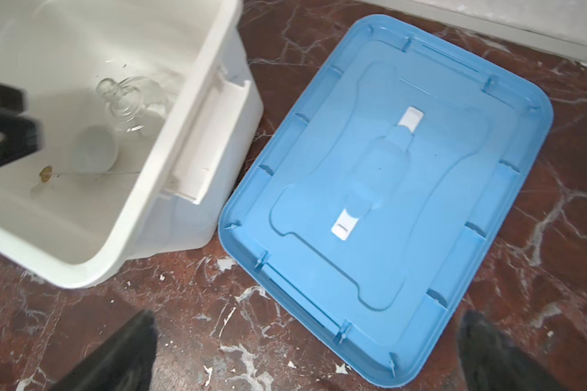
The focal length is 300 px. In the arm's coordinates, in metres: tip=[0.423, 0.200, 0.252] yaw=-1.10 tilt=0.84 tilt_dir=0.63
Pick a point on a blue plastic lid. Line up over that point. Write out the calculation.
Blue plastic lid: at (371, 200)
Going straight down, the gripper lands at: (338, 287)
Error right in the image ≈ 0.040 m
Error up in the image ≈ 0.083 m
Image right, in the arm's axes = (cos(yaw), sin(yaw)) = (cos(-1.10), sin(-1.10)) = (0.454, -0.891)
Image up, in the arm's axes = (-sin(yaw), cos(yaw)) = (0.891, 0.454)
Move = error right · image right + error up · image up = 0.040 · (0.454, -0.891) + 0.083 · (0.891, 0.454) = (0.092, 0.002) m
Goal = tip + move = (0.423, 0.200) + (0.092, 0.002) = (0.515, 0.202) m
Distance to move = √(0.092² + 0.002²) = 0.092 m
Lined up before moving (within 0.02 m)? 0.092 ≥ 0.02, so no
